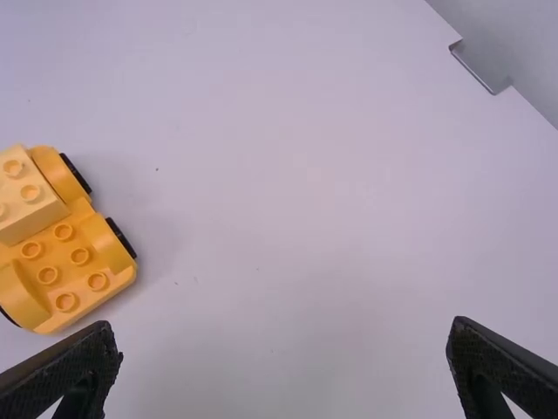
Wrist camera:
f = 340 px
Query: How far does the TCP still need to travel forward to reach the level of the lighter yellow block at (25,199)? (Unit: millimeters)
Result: 72 mm
